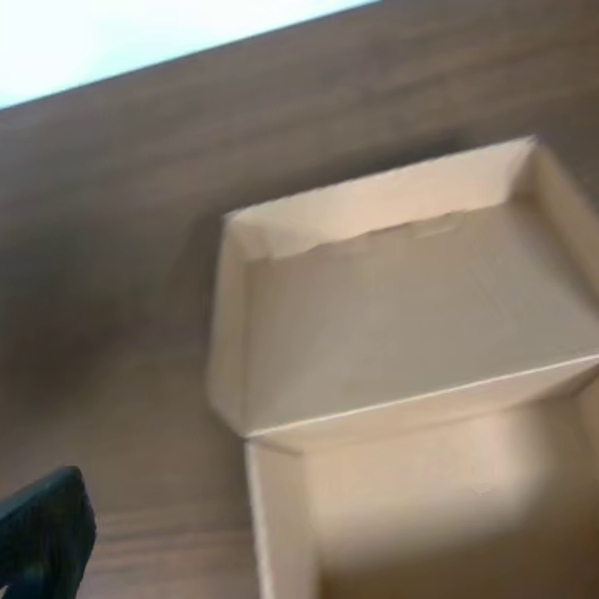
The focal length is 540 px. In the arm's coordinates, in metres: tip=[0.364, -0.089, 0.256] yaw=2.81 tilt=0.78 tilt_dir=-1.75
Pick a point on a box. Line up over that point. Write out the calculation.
Box: pixel (448, 406)
Where the gripper would land: (417, 490)
Offset right in the picture: about 0.021 m
Offset up in the picture: about 0.045 m
Picture right, in the arm's axes = (cos(yaw), sin(yaw)) = (cos(2.81), sin(2.81)) = (-0.946, 0.326)
Picture up, in the arm's axes = (-sin(yaw), cos(yaw)) = (-0.326, -0.946)
Move = offset right * picture right + offset up * picture up = 0.021 * (-0.946, 0.326) + 0.045 * (-0.326, -0.946) = (-0.035, -0.036) m
New position = tip + move = (0.364, -0.089) + (-0.035, -0.036) = (0.329, -0.125) m
Length of the move = sqrt((-0.035)^2 + (-0.036)^2) = 0.050 m
Lined up to begin with (within 0.02 m)? 0.050 >= 0.02, so no
